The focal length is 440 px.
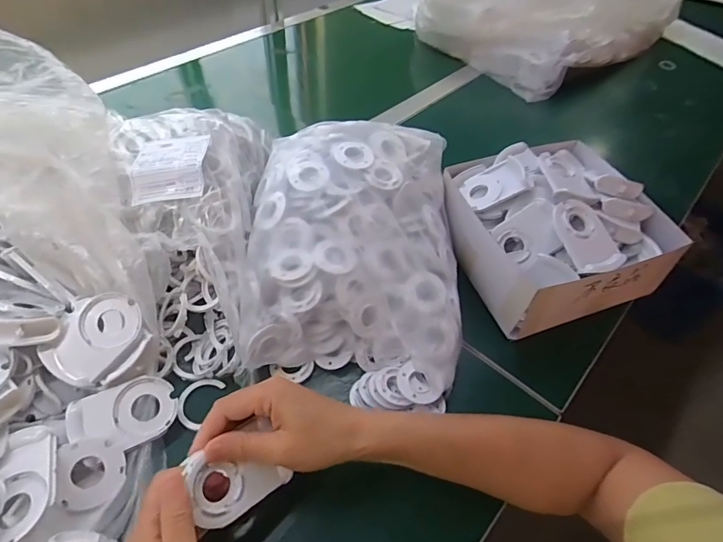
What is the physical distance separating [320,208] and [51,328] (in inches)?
10.37

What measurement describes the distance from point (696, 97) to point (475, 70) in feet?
1.303

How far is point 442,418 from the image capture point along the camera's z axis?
354 millimetres

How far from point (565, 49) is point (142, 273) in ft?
2.661

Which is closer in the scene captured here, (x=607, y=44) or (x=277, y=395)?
(x=277, y=395)

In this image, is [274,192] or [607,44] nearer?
[274,192]

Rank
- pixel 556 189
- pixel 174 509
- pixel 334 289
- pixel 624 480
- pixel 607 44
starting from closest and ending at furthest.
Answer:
pixel 174 509
pixel 624 480
pixel 334 289
pixel 556 189
pixel 607 44

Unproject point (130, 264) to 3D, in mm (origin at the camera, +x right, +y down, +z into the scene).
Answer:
(-223, -6, 424)

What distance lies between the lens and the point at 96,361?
39.5cm

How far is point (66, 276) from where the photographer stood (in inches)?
16.42

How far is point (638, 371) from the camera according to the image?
1.589 meters

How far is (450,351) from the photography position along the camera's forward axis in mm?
438

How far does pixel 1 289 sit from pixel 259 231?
241 mm

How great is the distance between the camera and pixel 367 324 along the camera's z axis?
0.444 metres

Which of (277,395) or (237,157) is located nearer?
(277,395)

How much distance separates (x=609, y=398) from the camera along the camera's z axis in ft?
5.614

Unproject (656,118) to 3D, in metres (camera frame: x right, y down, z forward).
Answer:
(0.550, -0.285, 0.829)

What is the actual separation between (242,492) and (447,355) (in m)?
0.220

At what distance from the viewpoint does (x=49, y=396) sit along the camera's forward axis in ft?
1.264

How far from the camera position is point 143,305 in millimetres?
417

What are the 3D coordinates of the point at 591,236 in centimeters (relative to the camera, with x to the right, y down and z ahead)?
(23.7, -3.6, 45.8)

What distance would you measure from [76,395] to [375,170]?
36.6cm

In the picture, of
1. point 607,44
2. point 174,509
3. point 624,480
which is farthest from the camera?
point 607,44
